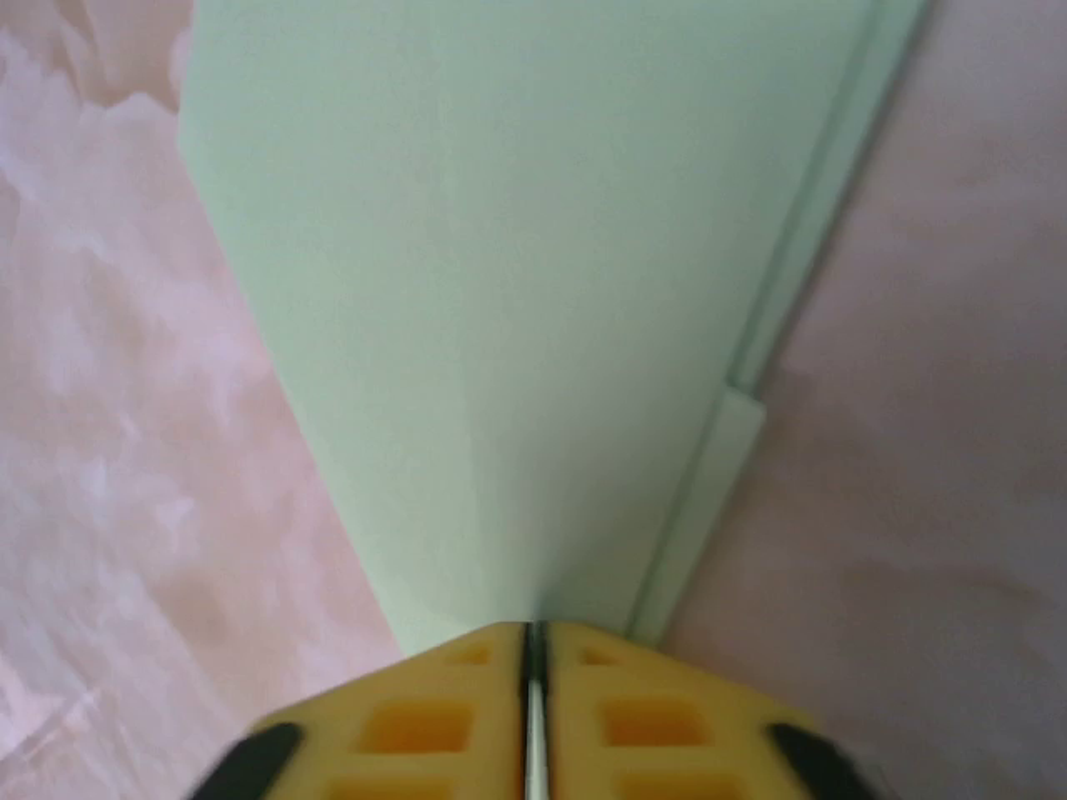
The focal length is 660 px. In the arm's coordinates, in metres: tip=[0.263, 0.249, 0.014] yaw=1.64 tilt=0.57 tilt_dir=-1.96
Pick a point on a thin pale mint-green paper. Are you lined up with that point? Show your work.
Thin pale mint-green paper: pixel (502, 217)
Spot straight below the gripper: (553, 639)
Error right in the image ≈ -0.007 m
Error up in the image ≈ 0.060 m
Image right, in the arm's axes = (cos(yaw), sin(yaw)) = (cos(1.64), sin(1.64)) = (-0.069, 0.998)
Image up, in the arm's axes = (-sin(yaw), cos(yaw)) = (-0.998, -0.069)
Move = error right × image right + error up × image up = -0.007 × (-0.069, 0.998) + 0.060 × (-0.998, -0.069) = (-0.059, -0.011) m
Goal = tip + move = (0.263, 0.249) + (-0.059, -0.011) = (0.204, 0.238) m
Distance to move = √((-0.059)² + (-0.011)²) = 0.060 m
Lined up (within 0.02 m)? 0.060 ≥ 0.02, so no
